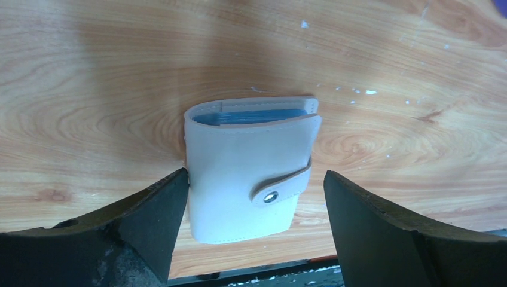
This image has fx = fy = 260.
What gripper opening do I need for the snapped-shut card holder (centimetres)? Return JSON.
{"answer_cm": 7.5}
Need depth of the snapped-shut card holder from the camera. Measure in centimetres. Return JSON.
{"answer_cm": 13.6}
